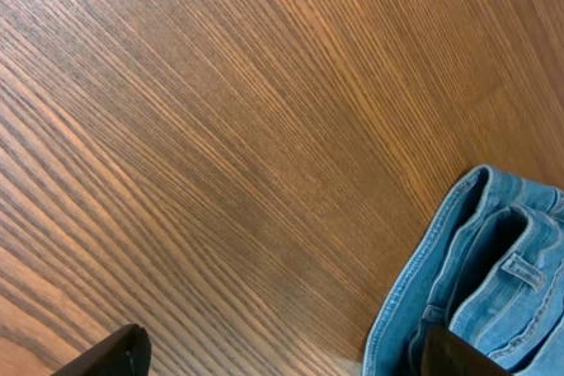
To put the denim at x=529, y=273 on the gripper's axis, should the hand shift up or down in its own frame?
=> down
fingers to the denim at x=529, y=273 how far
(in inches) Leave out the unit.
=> 10
